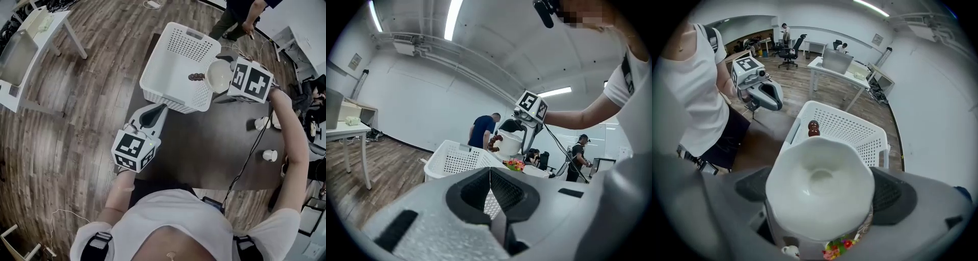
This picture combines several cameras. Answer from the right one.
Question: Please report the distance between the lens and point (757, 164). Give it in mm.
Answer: 322 millimeters

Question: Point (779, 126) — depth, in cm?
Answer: 43.0 centimeters

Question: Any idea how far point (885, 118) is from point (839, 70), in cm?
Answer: 207.8 centimeters

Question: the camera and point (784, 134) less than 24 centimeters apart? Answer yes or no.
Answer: No

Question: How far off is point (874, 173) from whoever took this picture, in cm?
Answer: 6.5 centimeters

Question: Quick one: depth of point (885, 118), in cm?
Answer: 187.1 centimeters

